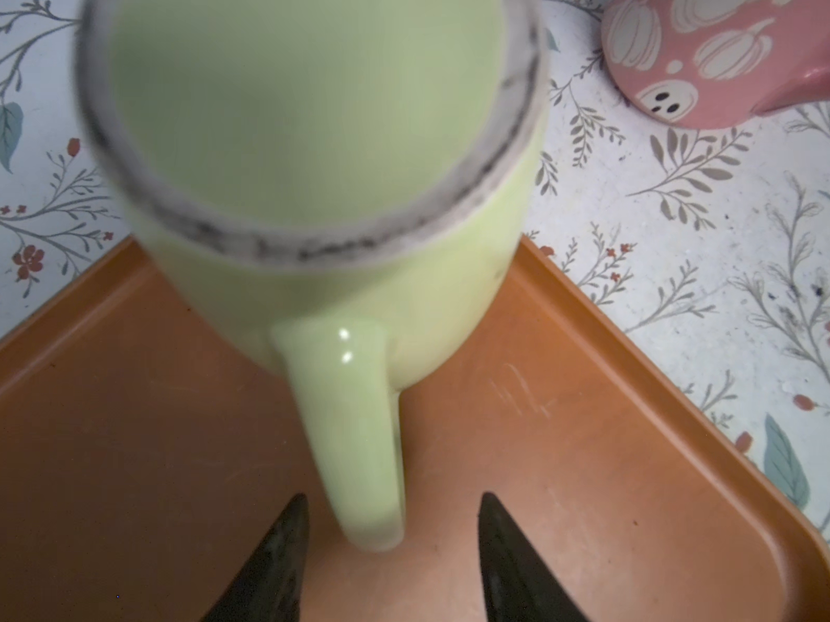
Q: Can you tell me the distance from the gripper's fingers to the pink mug near column 711, row 64? Roughly is fine.
A: 7 inches
